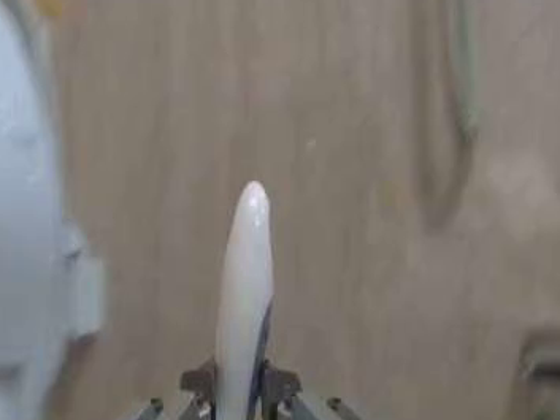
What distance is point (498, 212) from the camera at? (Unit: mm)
Roughly 597 mm.
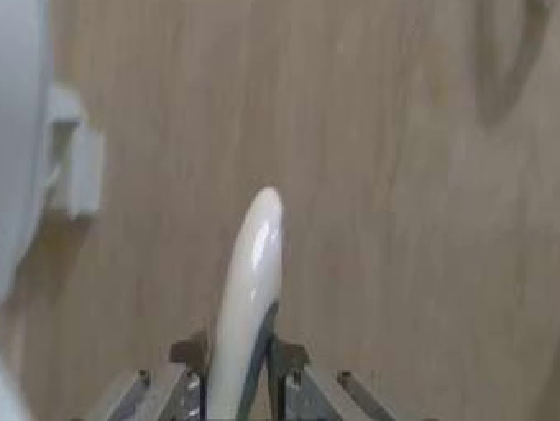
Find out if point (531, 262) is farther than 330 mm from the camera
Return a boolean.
True
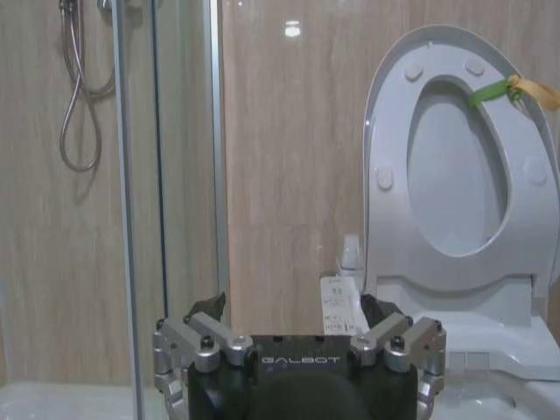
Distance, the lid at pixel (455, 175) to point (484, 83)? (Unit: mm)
Roughly 161 mm.
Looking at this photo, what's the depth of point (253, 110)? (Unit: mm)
Roughly 975 mm.
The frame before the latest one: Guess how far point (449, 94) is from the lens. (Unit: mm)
Roughly 561 mm.
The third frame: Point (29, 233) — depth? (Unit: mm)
Roughly 1009 mm.
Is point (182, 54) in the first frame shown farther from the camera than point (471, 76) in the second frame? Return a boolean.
True
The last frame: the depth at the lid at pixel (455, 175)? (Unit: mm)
Roughly 647 mm.
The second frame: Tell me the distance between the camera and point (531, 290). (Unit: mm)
Roughly 525 mm.
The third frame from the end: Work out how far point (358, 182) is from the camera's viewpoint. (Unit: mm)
Roughly 661 mm.
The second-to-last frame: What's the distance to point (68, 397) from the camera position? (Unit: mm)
Roughly 751 mm.
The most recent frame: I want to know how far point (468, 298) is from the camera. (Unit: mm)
Roughly 608 mm.
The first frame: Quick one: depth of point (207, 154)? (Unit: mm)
Roughly 753 mm.
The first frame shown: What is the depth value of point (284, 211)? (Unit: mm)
Roughly 696 mm.
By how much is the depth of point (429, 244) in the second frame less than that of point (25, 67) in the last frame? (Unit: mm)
411 mm.
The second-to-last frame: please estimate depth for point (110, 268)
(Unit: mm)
Roughly 735 mm.
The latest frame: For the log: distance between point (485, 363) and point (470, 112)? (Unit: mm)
Roughly 414 mm.
